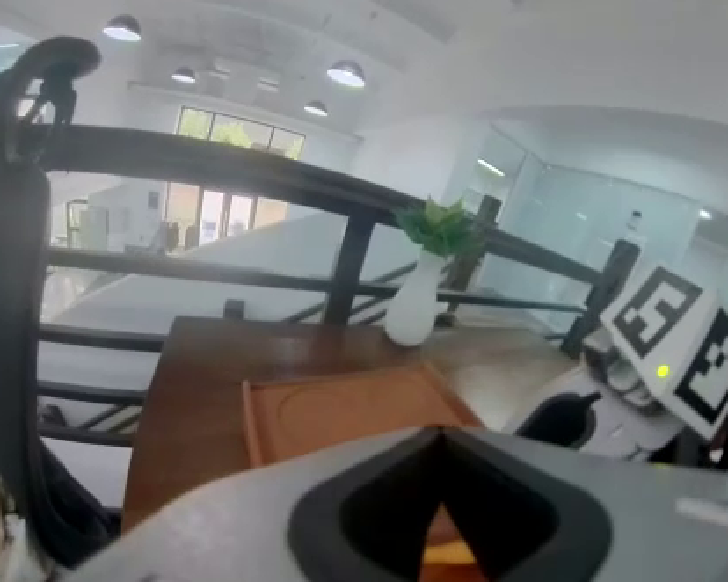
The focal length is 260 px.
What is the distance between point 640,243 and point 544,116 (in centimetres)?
213.4

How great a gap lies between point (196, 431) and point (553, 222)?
460.2 cm

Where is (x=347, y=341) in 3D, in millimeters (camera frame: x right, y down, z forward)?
(-34, 100, 525)

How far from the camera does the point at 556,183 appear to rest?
11.065ft

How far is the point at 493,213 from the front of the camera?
7.769ft

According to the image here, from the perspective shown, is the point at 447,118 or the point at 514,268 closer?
the point at 447,118

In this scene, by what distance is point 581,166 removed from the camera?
290.1cm

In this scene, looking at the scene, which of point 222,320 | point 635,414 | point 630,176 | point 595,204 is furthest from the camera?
point 595,204

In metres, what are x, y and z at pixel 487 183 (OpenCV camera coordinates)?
(1.965, -1.805, 3.864)

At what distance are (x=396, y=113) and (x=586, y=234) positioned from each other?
3.789m

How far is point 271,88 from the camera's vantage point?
201.12 inches

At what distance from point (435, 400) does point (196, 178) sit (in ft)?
1.714

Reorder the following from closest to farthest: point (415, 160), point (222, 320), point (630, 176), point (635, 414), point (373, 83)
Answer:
point (635, 414)
point (222, 320)
point (630, 176)
point (415, 160)
point (373, 83)

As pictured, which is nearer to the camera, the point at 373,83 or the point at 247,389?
the point at 247,389

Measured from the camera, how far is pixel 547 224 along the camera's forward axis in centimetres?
350.4

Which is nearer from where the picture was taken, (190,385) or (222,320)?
(190,385)

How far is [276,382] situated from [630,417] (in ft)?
1.043

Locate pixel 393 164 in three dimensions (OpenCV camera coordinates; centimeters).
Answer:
(45.8, -231.8, 459.8)

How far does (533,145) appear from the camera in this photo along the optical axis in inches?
131.28

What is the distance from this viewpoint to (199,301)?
6.381 feet

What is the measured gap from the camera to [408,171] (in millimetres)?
4099

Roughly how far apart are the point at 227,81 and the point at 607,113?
659.8cm

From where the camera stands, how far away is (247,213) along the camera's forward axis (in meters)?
6.984
